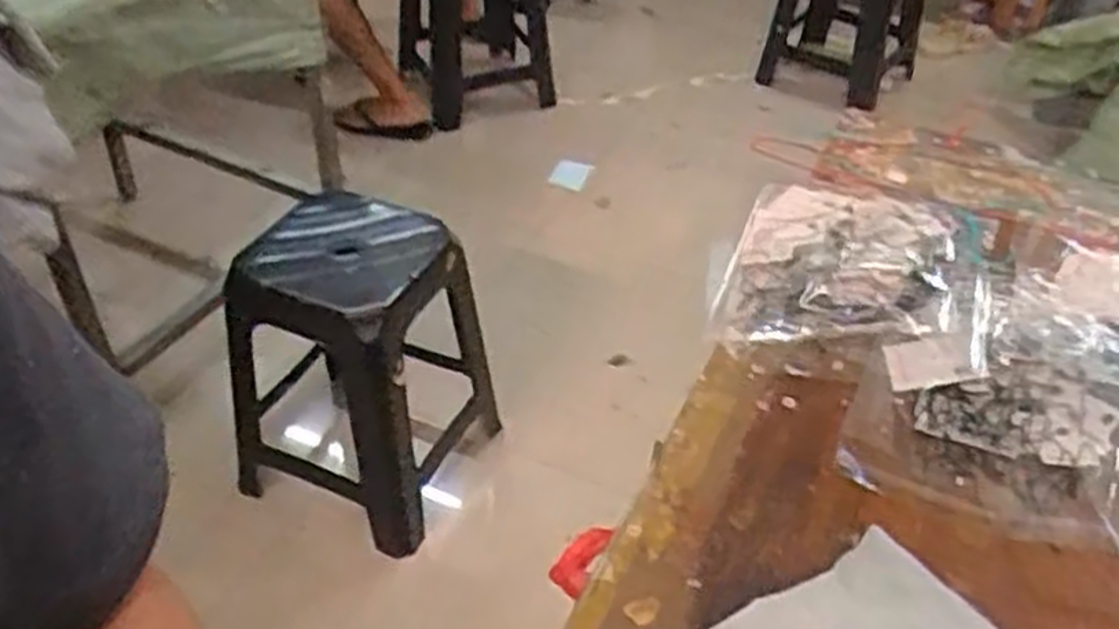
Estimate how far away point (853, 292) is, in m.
0.932
